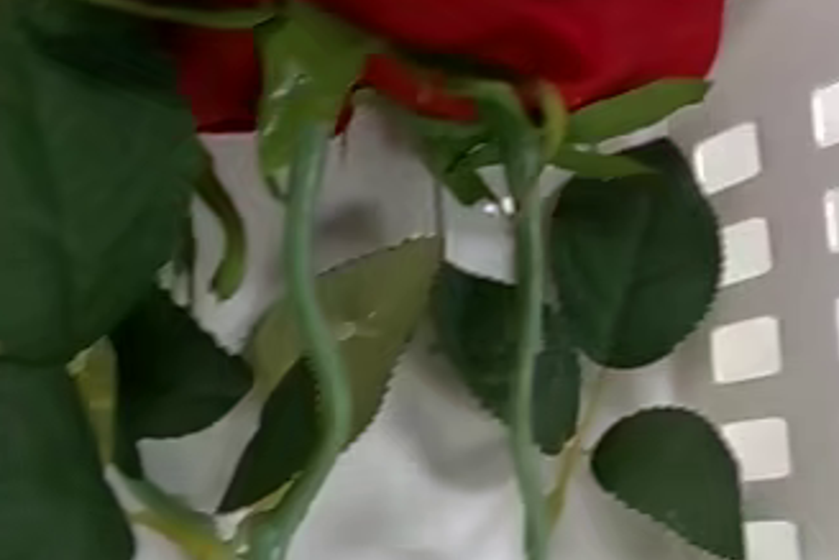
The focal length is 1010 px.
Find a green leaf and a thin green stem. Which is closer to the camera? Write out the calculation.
Green leaf: pixel (686, 474), depth ≈ 22.9 cm
Thin green stem: pixel (523, 412), depth ≈ 20.3 cm
Comparison: 20.3 < 22.9
Answer: thin green stem
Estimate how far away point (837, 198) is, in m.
0.23
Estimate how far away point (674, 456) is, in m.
0.23
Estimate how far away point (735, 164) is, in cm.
25.5
